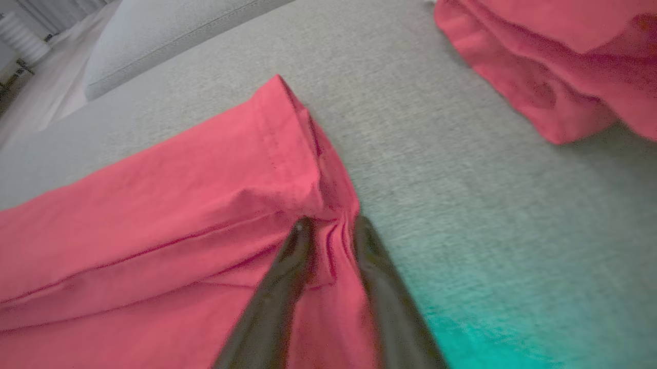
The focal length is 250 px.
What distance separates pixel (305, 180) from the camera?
97 mm.

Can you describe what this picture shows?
A dark two-fingered gripper is pinching the edge of a folded pinkish-red cloth on a grey fabric surface, with more cloth of the same colour in the upper right.

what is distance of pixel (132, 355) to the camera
91 mm.

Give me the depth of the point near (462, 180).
97 mm.

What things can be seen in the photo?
Two areas of pinkish-red cloth, a grey fabric surface, dark gripper fingers and a bit of floor in the background.

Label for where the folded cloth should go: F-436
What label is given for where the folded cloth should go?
The folded cloth should go to F-436.

